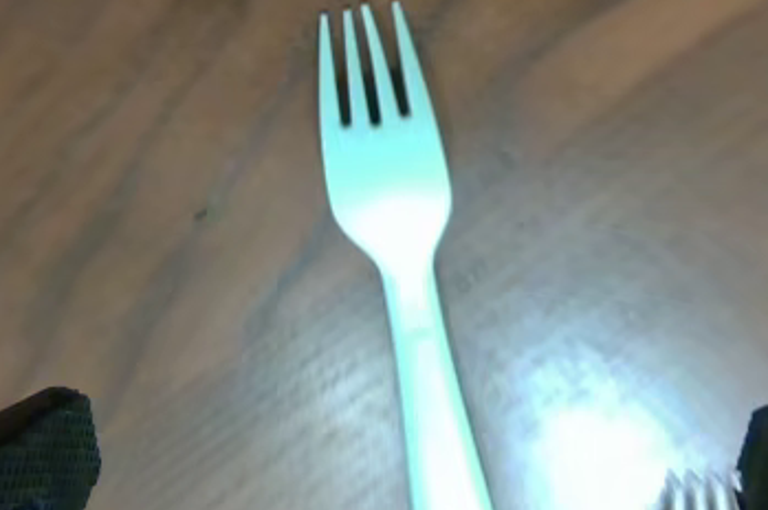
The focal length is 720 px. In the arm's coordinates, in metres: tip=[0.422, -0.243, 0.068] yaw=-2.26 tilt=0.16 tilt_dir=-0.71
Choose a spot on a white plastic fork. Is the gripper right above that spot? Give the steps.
White plastic fork: at (386, 165)
Spot straight below the gripper: (411, 264)
Error right in the picture: about -0.006 m
Error up in the picture: about 0.023 m
Picture right, in the arm's axes = (cos(yaw), sin(yaw)) = (cos(-2.26), sin(-2.26)) = (-0.636, -0.772)
Picture up, in the arm's axes = (-sin(yaw), cos(yaw)) = (0.772, -0.636)
Move = error right * picture right + error up * picture up = -0.006 * (-0.636, -0.772) + 0.023 * (0.772, -0.636) = (0.022, -0.010) m
Target = tip + move = (0.422, -0.243) + (0.022, -0.010) = (0.444, -0.253) m
Length of the move = sqrt(0.022^2 + (-0.010)^2) = 0.024 m
Lined up (within 0.02 m)? 0.024 >= 0.02, so no
